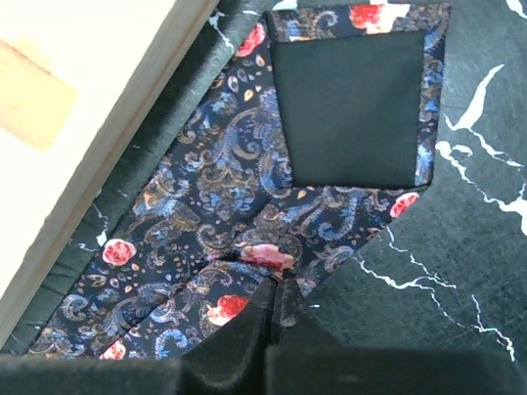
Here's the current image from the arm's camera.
Must the end effector translate rightward to align with the patterned fabric at [221, 227]? Write 1 for yes and 0 for no.
Answer:
0
